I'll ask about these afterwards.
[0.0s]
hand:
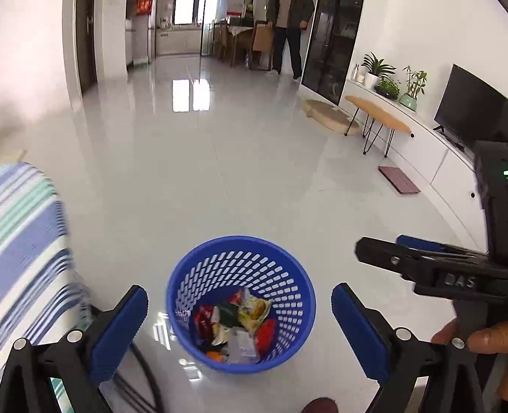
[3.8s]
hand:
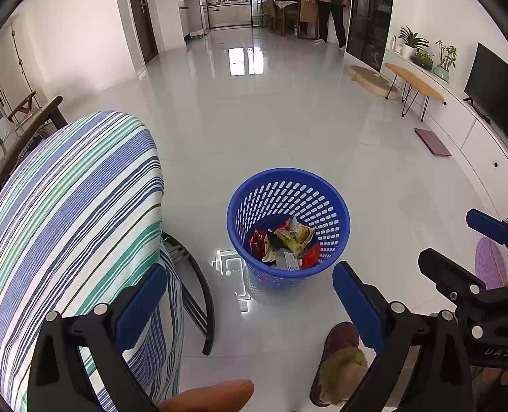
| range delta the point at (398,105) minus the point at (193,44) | -53 inches |
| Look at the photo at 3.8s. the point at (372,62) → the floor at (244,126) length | 74 inches |
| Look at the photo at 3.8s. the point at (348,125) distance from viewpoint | 41 inches |
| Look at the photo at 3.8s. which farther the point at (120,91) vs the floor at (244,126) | the point at (120,91) |
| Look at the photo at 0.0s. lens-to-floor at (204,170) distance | 41 inches |
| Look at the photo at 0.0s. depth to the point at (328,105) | 80 inches |
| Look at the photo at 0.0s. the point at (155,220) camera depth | 31 inches |
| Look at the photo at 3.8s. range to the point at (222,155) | 35 inches |
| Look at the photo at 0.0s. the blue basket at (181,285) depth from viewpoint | 15 inches |
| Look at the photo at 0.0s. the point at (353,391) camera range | 17 inches |
